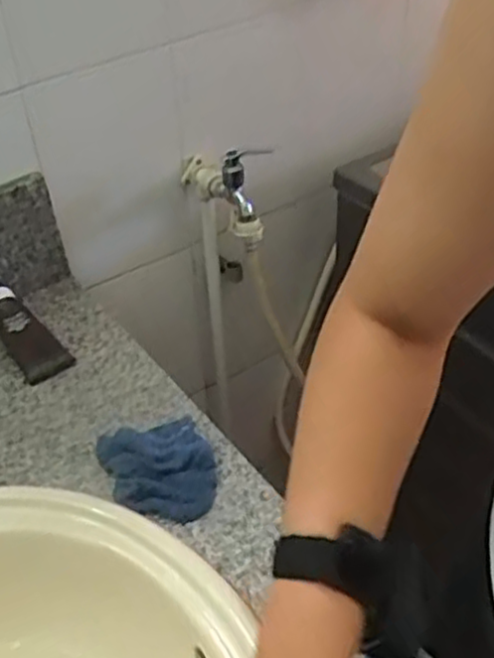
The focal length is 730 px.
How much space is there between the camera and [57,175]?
3.016 feet

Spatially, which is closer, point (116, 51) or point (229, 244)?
point (116, 51)

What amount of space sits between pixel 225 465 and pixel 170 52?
53.0cm

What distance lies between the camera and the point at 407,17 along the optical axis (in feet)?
3.559

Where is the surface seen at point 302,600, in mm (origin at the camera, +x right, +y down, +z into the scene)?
(30, 149, 400)

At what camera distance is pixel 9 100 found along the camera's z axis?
838 millimetres

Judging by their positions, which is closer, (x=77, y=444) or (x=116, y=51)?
(x=77, y=444)

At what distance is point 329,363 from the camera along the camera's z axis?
0.444 meters

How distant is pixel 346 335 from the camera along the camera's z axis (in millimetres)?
439

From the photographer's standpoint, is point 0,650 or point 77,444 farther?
point 77,444

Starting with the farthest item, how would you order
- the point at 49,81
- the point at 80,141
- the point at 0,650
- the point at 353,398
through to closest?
the point at 80,141 > the point at 49,81 > the point at 0,650 > the point at 353,398

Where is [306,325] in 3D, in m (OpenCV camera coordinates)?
(0.103, -0.006, 1.297)

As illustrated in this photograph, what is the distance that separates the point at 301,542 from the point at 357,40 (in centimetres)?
85.1

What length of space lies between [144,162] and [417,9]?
1.490 feet

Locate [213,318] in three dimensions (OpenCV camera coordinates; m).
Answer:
(-0.056, -0.018, 1.197)

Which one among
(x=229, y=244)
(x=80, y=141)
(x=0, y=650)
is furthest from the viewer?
(x=229, y=244)

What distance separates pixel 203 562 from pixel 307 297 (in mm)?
706

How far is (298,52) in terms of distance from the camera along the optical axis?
3.364ft

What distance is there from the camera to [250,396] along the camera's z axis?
1312 millimetres

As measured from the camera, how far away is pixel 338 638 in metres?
0.389

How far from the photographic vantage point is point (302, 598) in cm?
40.0

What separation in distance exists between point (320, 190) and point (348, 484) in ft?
2.632

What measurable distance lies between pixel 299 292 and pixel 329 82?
1.145 ft
